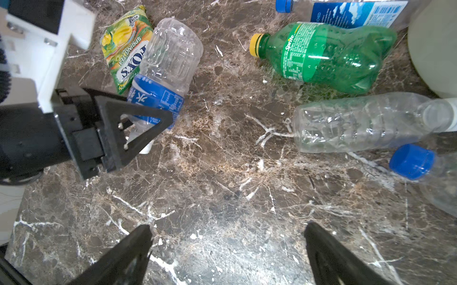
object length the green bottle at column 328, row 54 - 0.16 metres
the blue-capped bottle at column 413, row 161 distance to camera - 0.15 metres
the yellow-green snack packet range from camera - 0.33 metres
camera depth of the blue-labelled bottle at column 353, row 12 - 0.19 metres
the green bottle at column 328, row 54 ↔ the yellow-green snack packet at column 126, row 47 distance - 0.37 metres
